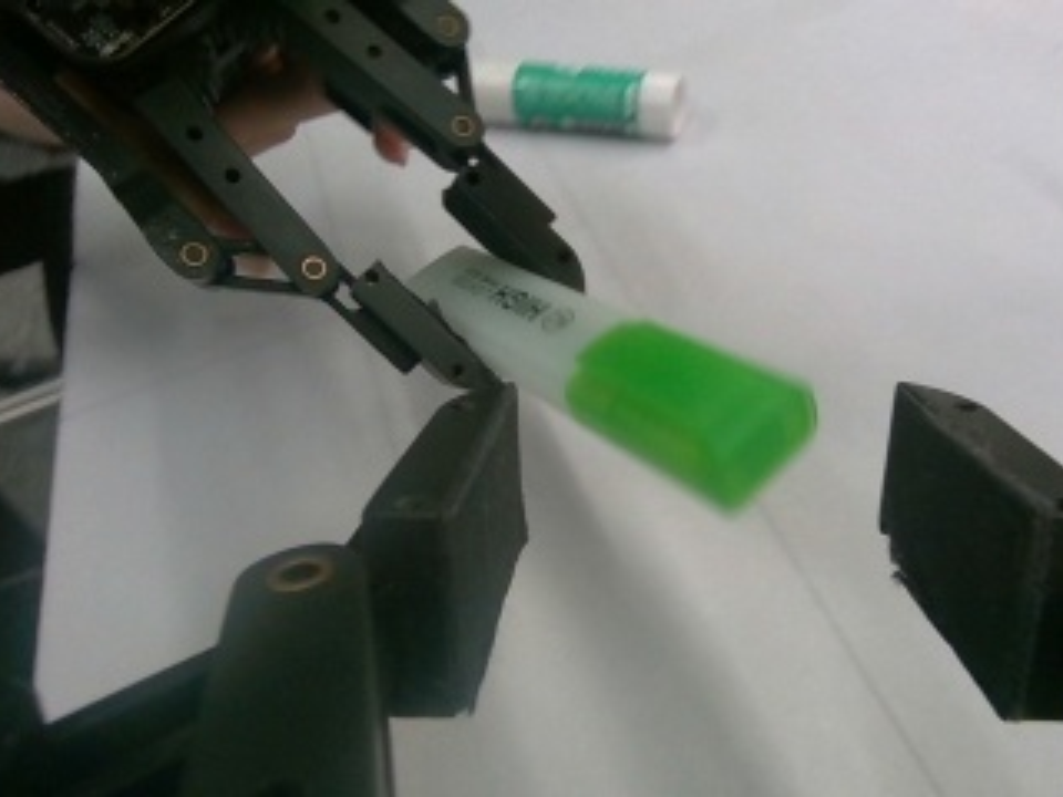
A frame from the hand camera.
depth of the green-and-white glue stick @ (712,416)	12 cm.
